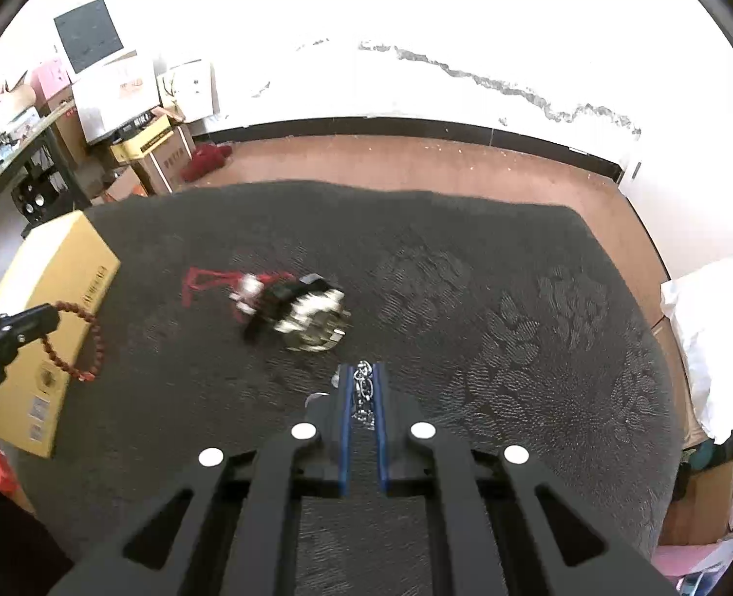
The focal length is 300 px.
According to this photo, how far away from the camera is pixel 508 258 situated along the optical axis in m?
0.286

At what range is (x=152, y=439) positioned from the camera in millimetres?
194

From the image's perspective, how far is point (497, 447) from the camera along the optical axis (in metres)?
0.186

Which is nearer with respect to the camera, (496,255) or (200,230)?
(496,255)

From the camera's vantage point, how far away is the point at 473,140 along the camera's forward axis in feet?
4.178

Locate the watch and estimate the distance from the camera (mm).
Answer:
[313, 315], 214 mm

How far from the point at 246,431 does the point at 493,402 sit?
19.3 cm

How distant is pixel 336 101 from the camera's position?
4.067 feet

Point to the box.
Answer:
(65, 274)

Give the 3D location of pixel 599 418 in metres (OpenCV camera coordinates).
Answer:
(0.201, 0.103, 0.183)

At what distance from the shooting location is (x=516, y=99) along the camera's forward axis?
1.040 metres

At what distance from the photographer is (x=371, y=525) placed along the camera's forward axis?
0.529ft

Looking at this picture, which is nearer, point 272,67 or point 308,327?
point 308,327

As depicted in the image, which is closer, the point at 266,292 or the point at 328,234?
the point at 266,292

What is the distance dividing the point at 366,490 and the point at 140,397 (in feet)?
0.738

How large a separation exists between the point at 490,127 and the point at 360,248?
133.2cm

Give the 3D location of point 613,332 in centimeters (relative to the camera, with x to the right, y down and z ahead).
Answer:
(25.4, 3.4, 22.7)

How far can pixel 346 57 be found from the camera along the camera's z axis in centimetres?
104.0

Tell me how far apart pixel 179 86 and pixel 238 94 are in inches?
13.44
